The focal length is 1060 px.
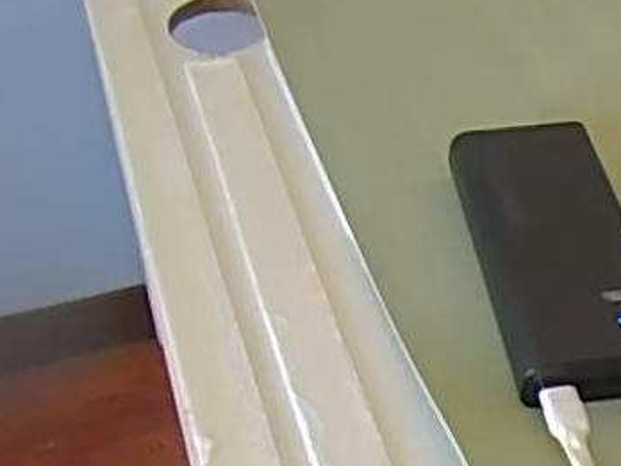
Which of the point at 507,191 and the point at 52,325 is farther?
the point at 52,325

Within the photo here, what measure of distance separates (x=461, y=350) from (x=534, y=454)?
57 mm

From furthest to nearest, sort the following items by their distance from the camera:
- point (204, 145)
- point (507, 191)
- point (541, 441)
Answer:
point (204, 145)
point (507, 191)
point (541, 441)

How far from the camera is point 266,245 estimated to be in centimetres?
48.2

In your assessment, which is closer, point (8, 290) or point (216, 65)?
point (216, 65)

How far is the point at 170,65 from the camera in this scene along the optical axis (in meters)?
0.580

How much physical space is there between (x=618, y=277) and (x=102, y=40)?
31.9 centimetres

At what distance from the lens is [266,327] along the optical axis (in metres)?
0.448

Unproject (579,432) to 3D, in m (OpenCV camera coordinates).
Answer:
(0.099, 0.074, 0.384)

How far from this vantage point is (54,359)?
1.363 meters

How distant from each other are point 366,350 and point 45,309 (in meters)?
0.990

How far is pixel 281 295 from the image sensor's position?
0.462 metres

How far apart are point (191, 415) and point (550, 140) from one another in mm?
207

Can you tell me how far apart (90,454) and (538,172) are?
95.3 cm

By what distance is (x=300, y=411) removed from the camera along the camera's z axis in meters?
0.418

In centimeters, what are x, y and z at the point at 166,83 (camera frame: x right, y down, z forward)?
(-7.6, -7.9, 56.5)

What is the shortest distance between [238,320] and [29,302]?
933 mm

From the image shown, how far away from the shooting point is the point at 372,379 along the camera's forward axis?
0.430 m

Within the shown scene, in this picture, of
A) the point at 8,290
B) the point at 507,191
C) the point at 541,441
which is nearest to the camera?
the point at 541,441

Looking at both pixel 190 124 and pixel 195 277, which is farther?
pixel 190 124

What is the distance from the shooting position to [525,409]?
412 millimetres

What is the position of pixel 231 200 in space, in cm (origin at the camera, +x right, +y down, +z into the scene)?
(-3.7, -1.5, 50.0)

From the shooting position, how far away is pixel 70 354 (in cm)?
137.0
